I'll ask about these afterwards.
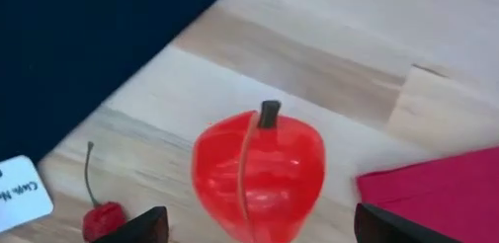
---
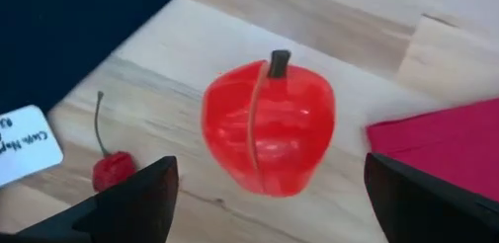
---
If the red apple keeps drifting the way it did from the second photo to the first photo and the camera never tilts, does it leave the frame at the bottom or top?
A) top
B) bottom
B) bottom
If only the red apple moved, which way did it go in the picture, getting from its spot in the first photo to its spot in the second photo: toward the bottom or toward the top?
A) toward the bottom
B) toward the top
B) toward the top
